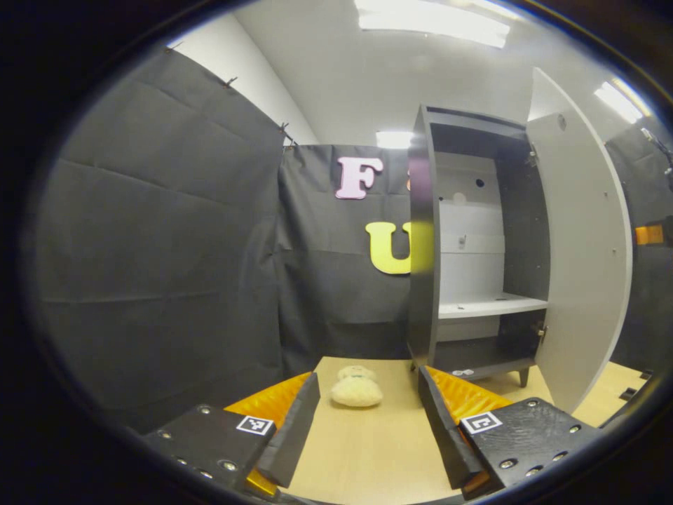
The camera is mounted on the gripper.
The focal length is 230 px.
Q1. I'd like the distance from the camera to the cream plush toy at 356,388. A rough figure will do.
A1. 21in

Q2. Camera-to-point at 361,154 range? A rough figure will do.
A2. 58in

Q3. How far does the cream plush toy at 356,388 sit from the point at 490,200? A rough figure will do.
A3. 37in

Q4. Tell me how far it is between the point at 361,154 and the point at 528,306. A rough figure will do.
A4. 58in

